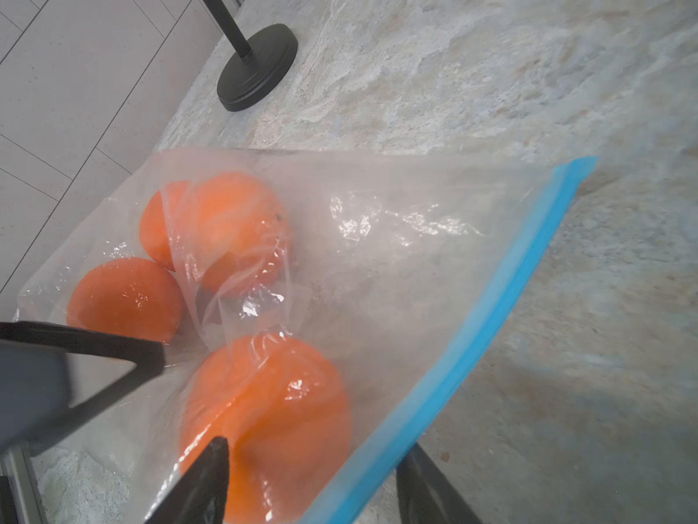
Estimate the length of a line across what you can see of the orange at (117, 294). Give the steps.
Actual span ~ 7.0 cm
Opposite edges: (75, 287), (183, 305)
Apparent span = sqrt((183 - 75)**2 + (305 - 287)**2) = 109 px
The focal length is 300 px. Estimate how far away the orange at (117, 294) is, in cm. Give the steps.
Depth = focal length * actual span / apparent span = 300 * 7.0 / 109 = 19.3 cm
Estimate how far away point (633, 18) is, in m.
0.17
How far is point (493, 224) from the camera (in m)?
0.17
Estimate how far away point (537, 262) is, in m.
0.15
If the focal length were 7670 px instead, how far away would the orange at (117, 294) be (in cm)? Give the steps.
Depth = focal length * actual span / apparent span = 7670 * 7.0 / 109 = 492.6 cm
